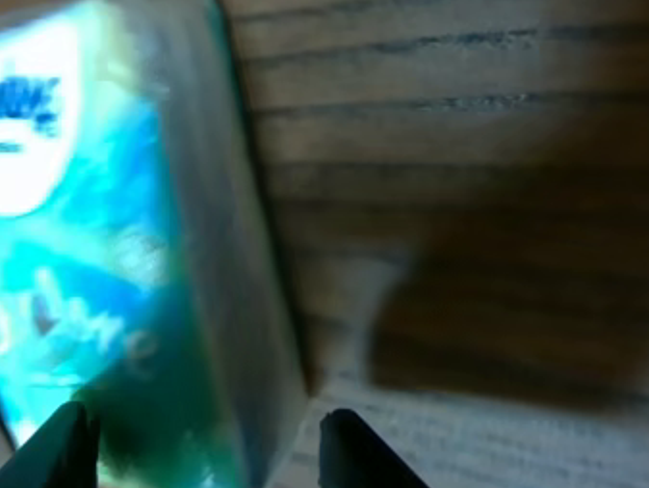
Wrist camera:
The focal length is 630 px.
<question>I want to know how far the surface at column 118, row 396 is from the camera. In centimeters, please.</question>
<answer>8.8 centimeters, roughly.</answer>
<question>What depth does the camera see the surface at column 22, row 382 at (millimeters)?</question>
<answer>95 millimeters.</answer>
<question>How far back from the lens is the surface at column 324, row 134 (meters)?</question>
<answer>It's about 0.093 meters away.</answer>
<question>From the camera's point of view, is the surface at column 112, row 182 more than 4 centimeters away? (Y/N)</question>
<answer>Y</answer>
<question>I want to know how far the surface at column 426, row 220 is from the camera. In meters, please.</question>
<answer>The depth is 0.094 meters.</answer>
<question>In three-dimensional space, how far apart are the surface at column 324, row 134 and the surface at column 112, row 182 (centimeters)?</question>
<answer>It comes to 3.3 centimeters.</answer>
